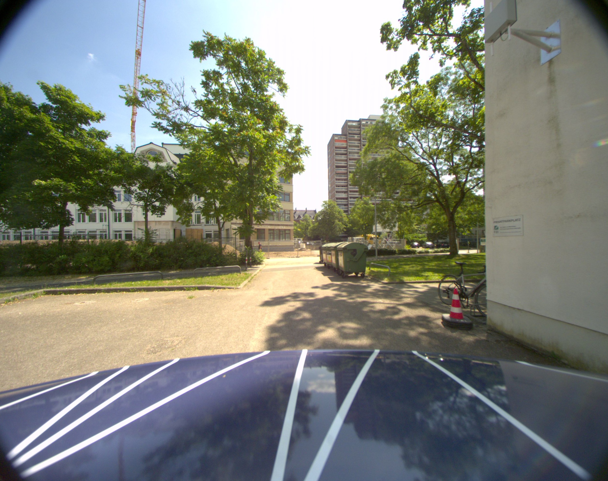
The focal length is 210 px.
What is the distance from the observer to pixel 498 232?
10.4ft

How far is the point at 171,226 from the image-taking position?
40.4 meters

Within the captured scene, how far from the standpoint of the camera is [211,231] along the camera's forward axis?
5142cm

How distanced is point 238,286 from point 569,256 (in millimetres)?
7588

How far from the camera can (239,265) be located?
45.0 feet

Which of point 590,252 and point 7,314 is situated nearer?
point 590,252

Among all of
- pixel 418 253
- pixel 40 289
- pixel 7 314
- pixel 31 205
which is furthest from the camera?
pixel 418 253

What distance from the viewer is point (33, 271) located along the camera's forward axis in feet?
35.2

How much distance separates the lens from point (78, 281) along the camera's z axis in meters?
9.75

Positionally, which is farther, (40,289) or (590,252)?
(40,289)

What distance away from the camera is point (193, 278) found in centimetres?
888

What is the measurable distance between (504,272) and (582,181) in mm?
1359

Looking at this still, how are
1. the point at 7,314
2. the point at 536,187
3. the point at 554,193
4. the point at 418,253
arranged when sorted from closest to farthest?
the point at 554,193 < the point at 536,187 < the point at 7,314 < the point at 418,253

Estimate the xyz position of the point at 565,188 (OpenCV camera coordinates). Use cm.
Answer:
(294, -61, 240)

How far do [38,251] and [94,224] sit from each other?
4315 centimetres

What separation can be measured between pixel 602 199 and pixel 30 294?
13.3 meters

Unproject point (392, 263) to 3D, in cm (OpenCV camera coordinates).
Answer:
(560, 132, 1374)

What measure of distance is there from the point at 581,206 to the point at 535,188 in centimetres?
52

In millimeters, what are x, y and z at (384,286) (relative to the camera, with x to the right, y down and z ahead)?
(2753, 1489, 7378)

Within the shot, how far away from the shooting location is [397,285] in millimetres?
7238

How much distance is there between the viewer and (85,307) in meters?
5.52

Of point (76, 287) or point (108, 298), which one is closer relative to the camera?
point (108, 298)

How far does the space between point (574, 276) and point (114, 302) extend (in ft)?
29.9
